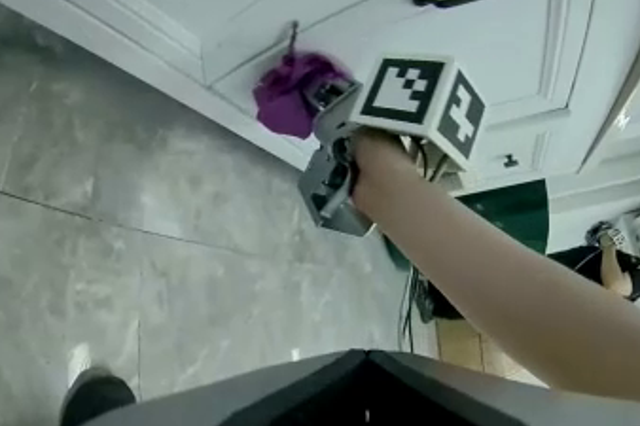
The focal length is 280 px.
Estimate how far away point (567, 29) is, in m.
0.254
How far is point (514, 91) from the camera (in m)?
0.368
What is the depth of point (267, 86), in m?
0.307
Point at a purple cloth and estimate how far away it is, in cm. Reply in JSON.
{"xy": [281, 105], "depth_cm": 30.1}
